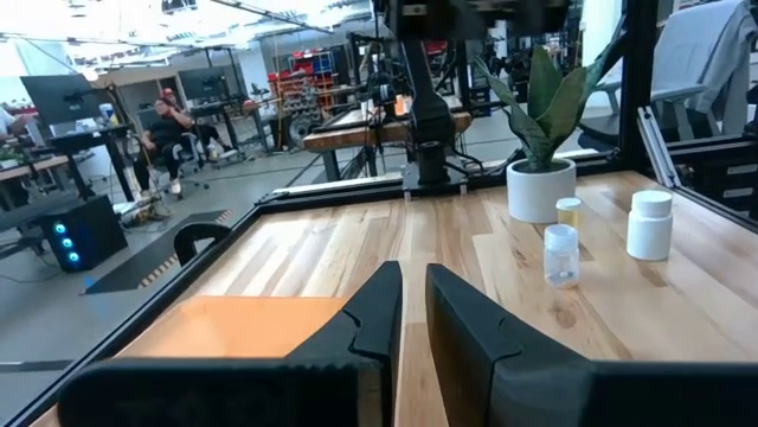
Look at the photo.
Q1. Suppose the image is mirrored across its vertical midline. Is the small whitish pill bottle seen at <561, 236> then right or left of centre?
A: right
B: left
A1. B: left

Q2. Which image direction, right or left, takes a centred tool away from the small whitish pill bottle seen at <561, 236>?
A: right
B: left
A2. B: left

Q3. To push the white cap seen at <651, 201> aside, should the gripper travel along the right or left part of the frame?
A: right
B: left
A3. A: right

